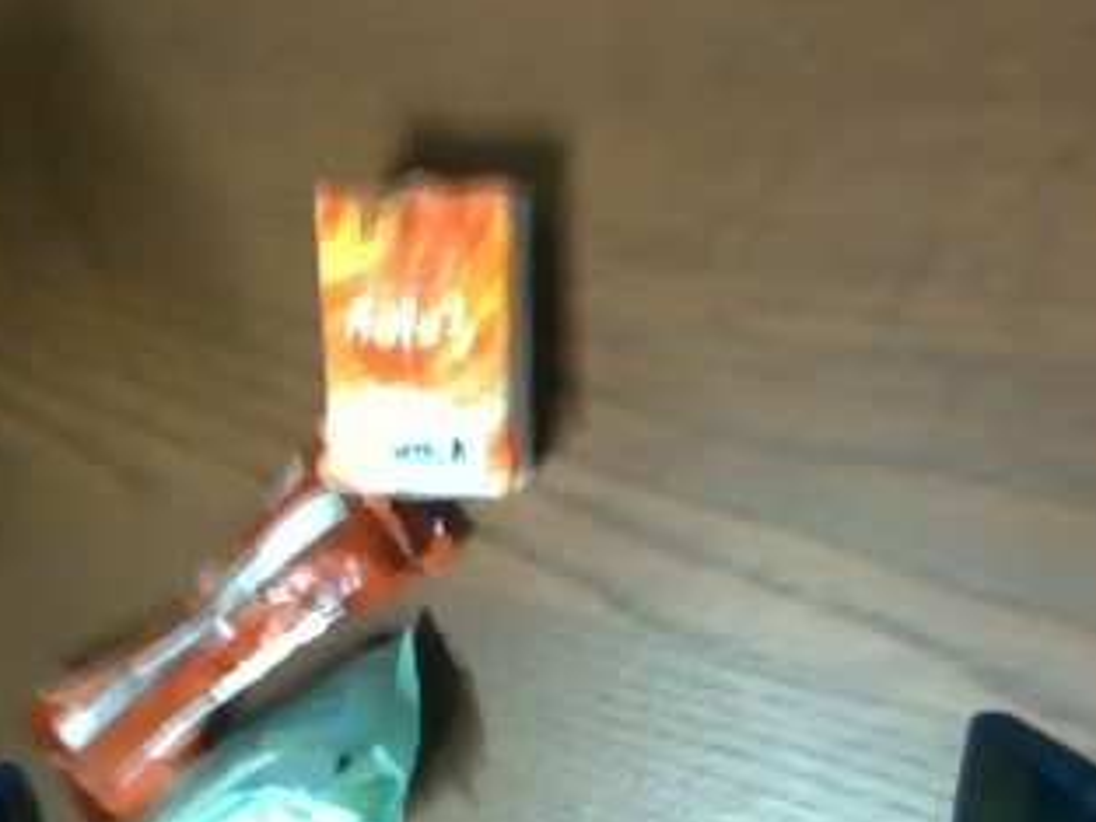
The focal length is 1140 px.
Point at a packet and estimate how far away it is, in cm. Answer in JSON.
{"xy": [421, 246], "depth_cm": 26.7}
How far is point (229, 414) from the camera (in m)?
0.346
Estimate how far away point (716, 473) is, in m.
0.269
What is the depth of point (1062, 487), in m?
0.231
